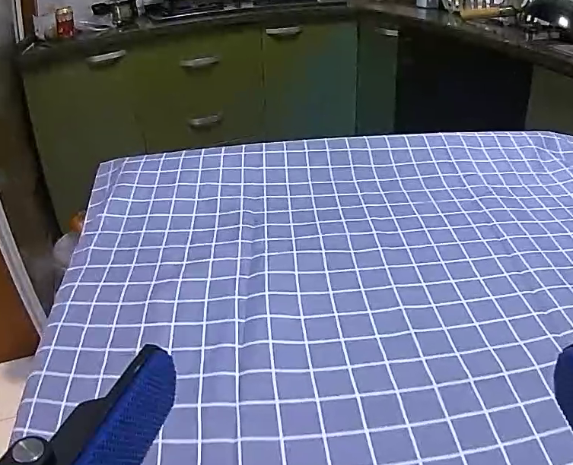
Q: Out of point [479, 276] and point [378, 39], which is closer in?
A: Point [479, 276].
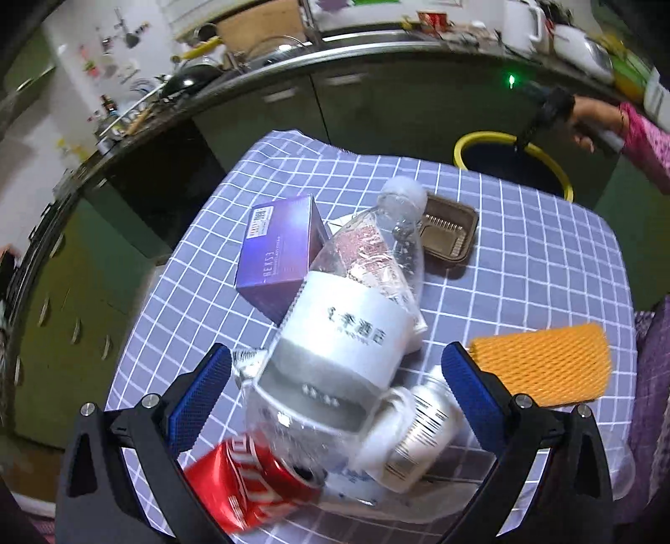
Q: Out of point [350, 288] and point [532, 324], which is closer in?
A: Point [350, 288].
